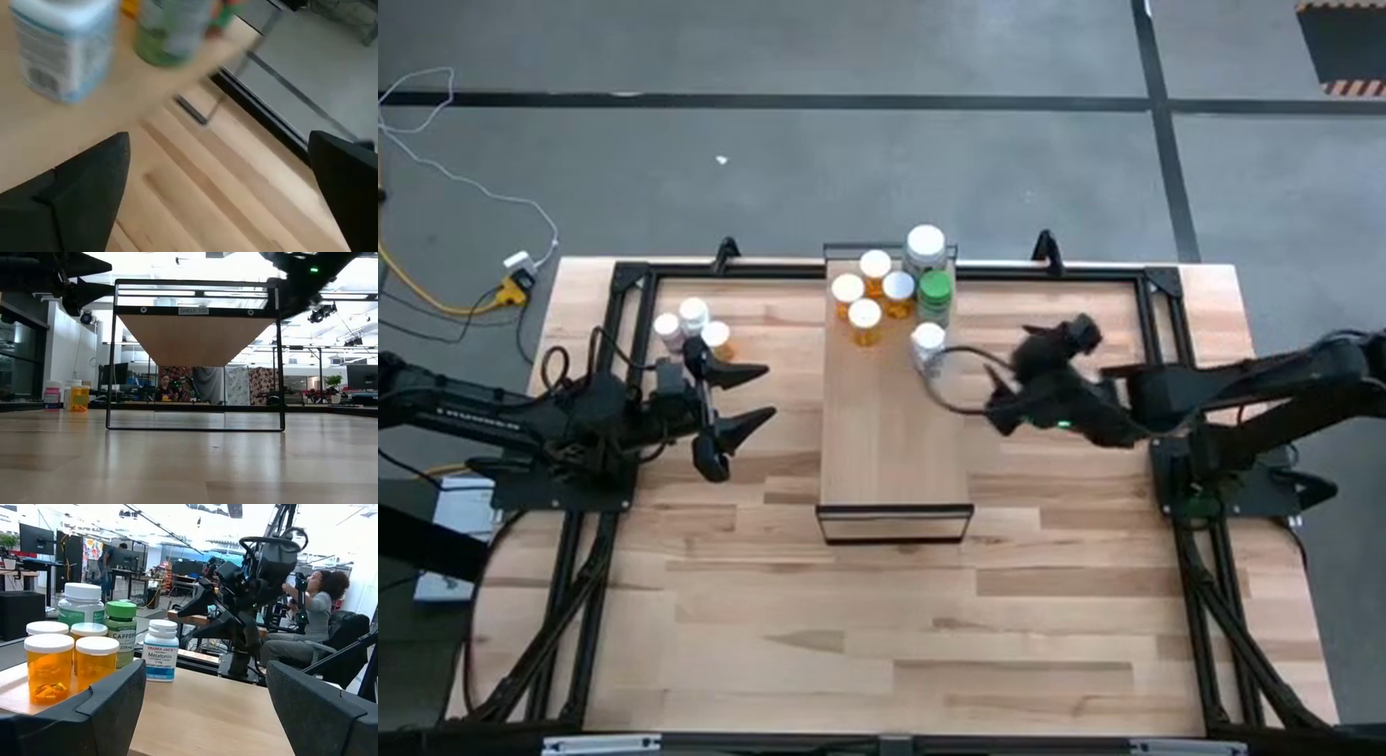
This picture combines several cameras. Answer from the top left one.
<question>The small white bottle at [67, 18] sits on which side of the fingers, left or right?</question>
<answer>left</answer>
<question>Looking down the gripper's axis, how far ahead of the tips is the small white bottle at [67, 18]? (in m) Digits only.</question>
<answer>0.04</answer>
